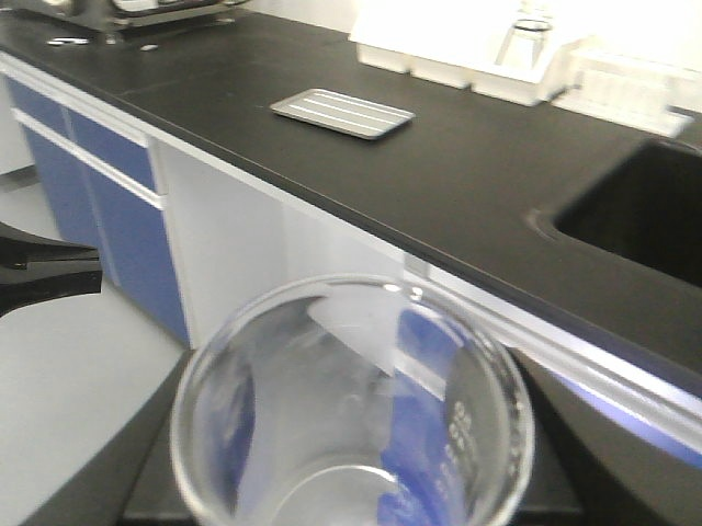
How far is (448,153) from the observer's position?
89.3cm

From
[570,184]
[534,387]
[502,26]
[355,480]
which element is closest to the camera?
[534,387]

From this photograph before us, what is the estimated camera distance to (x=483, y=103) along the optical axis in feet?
3.598

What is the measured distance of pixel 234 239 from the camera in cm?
139.0

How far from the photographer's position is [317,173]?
823 millimetres

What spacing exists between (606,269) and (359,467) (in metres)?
0.580

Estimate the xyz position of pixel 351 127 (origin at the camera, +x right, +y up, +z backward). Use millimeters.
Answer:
(3, 212, -967)

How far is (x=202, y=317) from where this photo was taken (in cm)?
140.1

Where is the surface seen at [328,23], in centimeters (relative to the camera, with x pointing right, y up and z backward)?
(-6.3, 66.2, -162.1)

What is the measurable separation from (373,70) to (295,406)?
4.058 ft

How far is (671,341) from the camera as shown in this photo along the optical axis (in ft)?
1.733

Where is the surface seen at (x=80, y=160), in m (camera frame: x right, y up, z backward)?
(-0.670, 0.216, -1.370)

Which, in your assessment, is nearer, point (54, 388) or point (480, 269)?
point (480, 269)

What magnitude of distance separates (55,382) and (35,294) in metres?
1.325

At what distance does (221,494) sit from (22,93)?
163.3 centimetres

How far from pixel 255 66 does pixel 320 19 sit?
1.484ft

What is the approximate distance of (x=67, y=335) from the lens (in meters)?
1.628

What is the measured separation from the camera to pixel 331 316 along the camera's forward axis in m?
0.119

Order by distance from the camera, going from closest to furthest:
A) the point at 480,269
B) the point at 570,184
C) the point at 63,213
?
the point at 480,269
the point at 570,184
the point at 63,213

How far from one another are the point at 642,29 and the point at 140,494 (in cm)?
126.8

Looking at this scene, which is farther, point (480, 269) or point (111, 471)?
point (480, 269)

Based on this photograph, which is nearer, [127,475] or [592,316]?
[127,475]

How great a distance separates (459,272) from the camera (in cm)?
64.0
